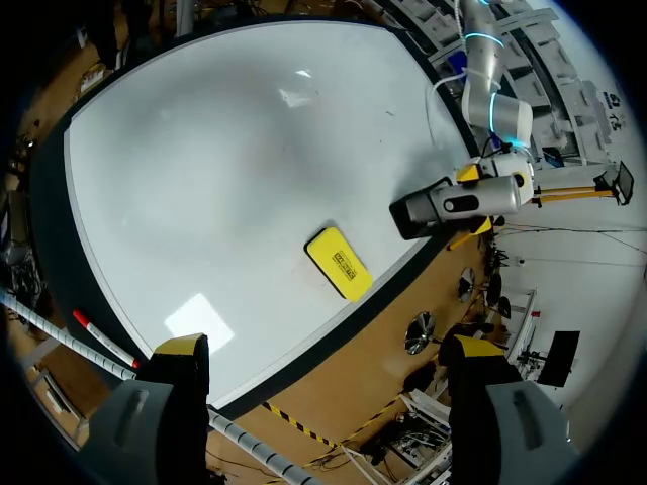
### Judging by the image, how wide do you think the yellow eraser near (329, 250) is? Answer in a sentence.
The real-world width of the yellow eraser near (329, 250) is close to 5.3cm.

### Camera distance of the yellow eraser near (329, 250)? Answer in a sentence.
The yellow eraser near (329, 250) sits 28.5cm from the camera.

